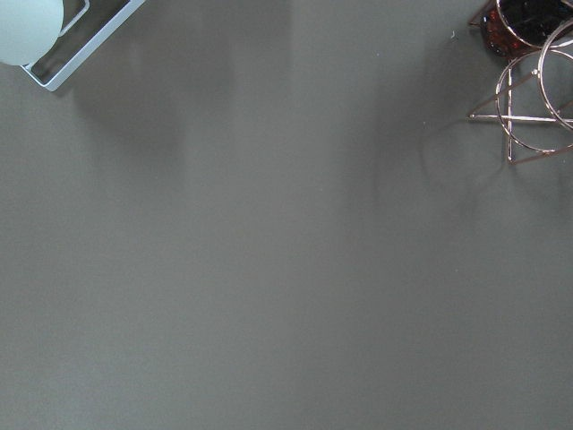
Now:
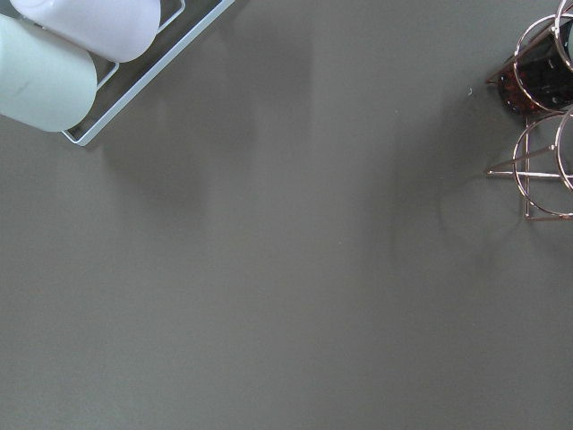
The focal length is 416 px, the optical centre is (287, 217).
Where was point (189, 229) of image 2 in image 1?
[166, 177]
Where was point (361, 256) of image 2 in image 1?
[343, 203]
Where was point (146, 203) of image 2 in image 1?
[120, 150]
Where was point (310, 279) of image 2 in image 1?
[291, 227]
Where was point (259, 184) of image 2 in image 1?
[238, 129]
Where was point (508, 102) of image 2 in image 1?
[491, 44]
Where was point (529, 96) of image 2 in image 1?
[512, 31]
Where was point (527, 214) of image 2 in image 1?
[510, 157]
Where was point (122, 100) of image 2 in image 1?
[92, 41]
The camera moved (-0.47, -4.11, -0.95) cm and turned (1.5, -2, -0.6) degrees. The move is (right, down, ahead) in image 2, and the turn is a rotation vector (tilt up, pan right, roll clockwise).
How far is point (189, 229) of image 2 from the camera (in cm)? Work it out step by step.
In image 1: (166, 177)
Lens distortion: small
Without the rotation = (166, 177) rotated by (-1.5, 2, 0.6) degrees = (182, 187)
Disparity in y = 187 - 229 = -42 px
Pixels from centre = 187 - 217 = -30 px
Depth = (focal length * move down - pixels from centre * move ahead) / disparity = (416 * (-4.11) - (-30) * (-0.95)) / (-42) = (-1709.76 - 28.5) / (-42) = -1738.26 / (-42) = 41.4 cm
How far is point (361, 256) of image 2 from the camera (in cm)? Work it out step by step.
In image 1: (343, 203)
Lens distortion: small
Without the rotation = (343, 203) rotated by (-1.5, 2, 0.6) degrees = (358, 215)
Disparity in y = 215 - 256 = -41 px
Pixels from centre = 215 - 217 = -2 px
Depth = (focal length * move down - pixels from centre * move ahead) / disparity = (416 * (-4.11) - (-2) * (-0.95)) / (-41) = (-1709.76 - 1.9) / (-41) = -1711.66 / (-41) = 41.7 cm
